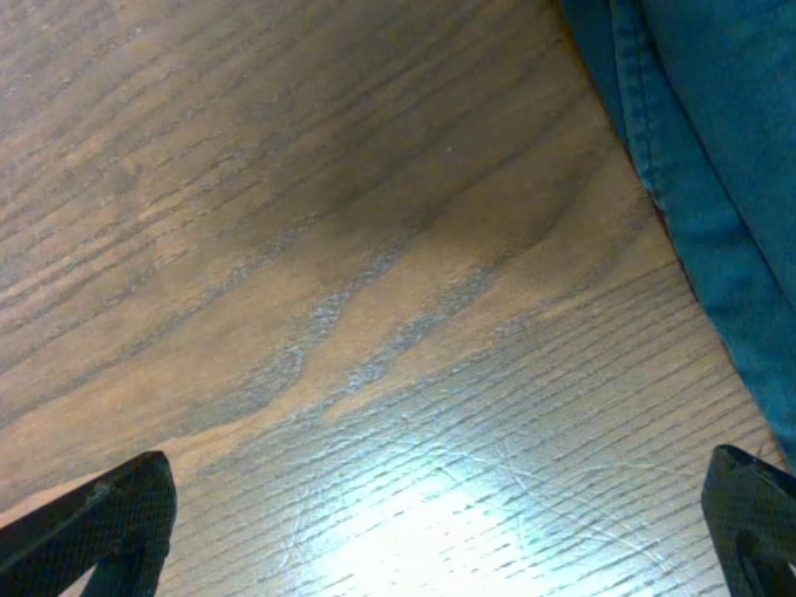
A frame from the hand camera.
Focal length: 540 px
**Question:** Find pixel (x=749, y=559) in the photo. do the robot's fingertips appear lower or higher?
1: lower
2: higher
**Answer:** 2

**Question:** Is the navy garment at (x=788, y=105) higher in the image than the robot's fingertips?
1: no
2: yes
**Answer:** 2

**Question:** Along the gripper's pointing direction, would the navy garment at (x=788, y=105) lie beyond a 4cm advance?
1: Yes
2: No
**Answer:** 1

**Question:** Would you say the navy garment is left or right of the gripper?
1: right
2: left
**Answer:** 1

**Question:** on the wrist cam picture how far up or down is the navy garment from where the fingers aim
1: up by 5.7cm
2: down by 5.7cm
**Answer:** 1

